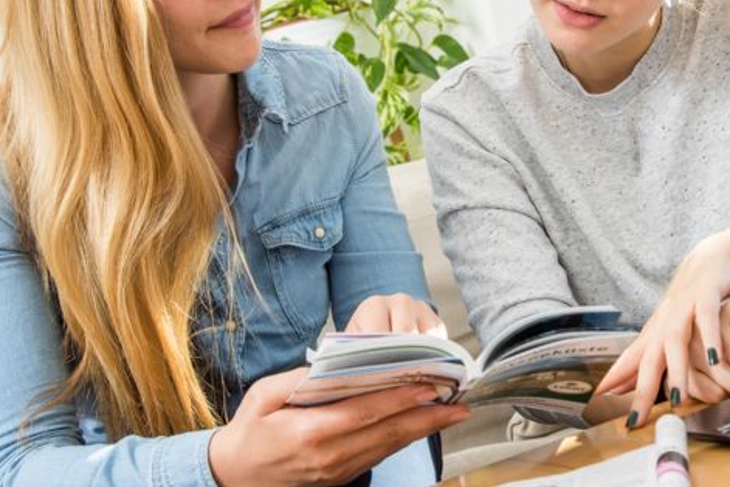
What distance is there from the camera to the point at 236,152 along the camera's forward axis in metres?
1.66

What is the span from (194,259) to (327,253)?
209mm

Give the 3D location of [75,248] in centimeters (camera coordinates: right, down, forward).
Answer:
(-28, 0, 147)

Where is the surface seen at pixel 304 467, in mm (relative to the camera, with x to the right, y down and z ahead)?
(-48, 182, 1231)

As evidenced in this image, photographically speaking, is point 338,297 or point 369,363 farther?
point 338,297

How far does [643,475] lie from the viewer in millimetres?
952

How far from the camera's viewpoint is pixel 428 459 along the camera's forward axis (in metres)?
1.61

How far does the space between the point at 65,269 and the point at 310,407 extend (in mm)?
350

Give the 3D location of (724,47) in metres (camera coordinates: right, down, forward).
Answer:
(0.42, -0.23, 1.71)

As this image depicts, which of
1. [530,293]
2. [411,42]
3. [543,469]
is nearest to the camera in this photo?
[543,469]

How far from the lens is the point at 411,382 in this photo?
120 cm

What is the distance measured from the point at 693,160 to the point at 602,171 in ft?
0.35

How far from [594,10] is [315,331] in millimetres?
468

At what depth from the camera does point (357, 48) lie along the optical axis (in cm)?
318

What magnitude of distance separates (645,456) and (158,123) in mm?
686

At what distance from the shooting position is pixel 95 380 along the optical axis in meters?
1.50

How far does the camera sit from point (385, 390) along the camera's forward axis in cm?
121

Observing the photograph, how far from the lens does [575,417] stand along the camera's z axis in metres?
1.36

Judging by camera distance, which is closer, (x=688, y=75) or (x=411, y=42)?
(x=688, y=75)

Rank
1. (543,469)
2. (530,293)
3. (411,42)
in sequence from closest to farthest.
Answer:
(543,469)
(530,293)
(411,42)

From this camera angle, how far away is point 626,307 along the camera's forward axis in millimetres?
1686

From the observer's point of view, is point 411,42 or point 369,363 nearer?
point 369,363

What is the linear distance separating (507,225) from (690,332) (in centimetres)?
48
